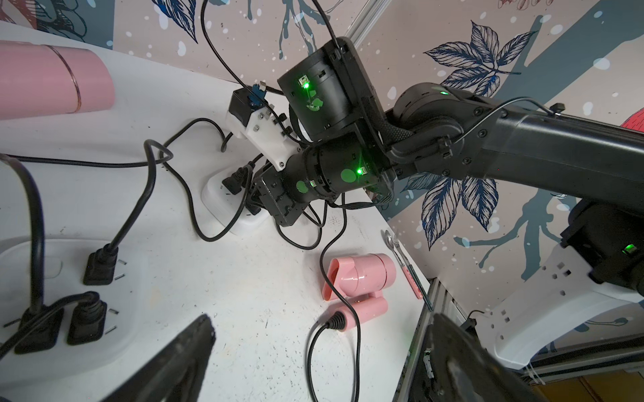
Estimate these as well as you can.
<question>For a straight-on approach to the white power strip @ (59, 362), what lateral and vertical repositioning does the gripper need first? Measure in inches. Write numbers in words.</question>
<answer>Seven inches left, then three inches down.</answer>
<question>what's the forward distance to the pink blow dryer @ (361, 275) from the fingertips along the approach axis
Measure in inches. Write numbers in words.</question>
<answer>Nine inches.</answer>
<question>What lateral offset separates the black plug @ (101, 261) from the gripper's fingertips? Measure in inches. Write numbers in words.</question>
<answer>Seven inches left.</answer>
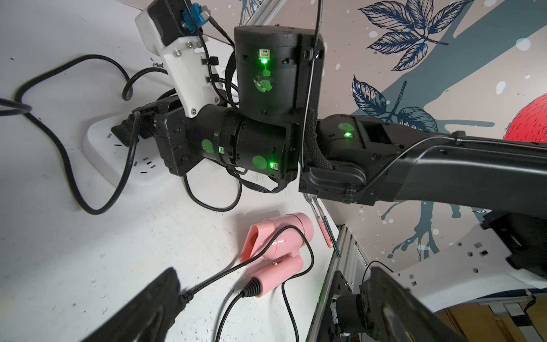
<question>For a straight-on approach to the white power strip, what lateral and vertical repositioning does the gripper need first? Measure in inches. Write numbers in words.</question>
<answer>Eight inches left, then zero inches up.</answer>
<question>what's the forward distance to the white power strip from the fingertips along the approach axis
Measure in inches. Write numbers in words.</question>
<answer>Six inches.</answer>
